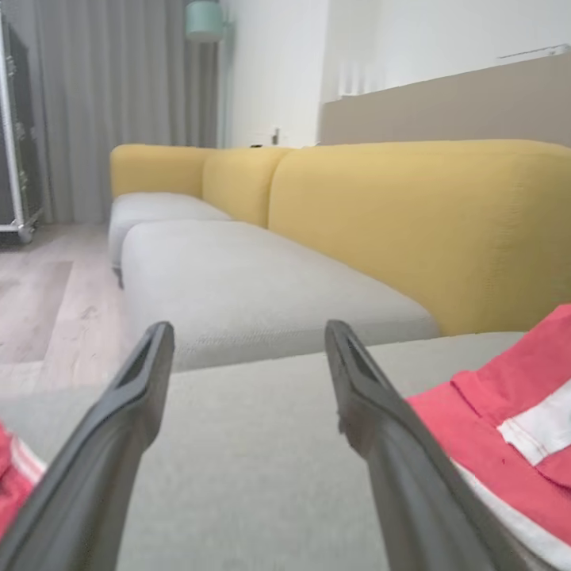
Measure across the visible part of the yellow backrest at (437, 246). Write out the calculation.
True span ≈ 41.9 cm
Edge pixels: (435, 142), (439, 323)
Span in the image = √((439 − 435)² + (323 − 142)²) = 181 px
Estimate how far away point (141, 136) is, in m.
3.26
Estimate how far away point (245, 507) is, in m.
0.26
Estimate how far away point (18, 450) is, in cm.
28.7
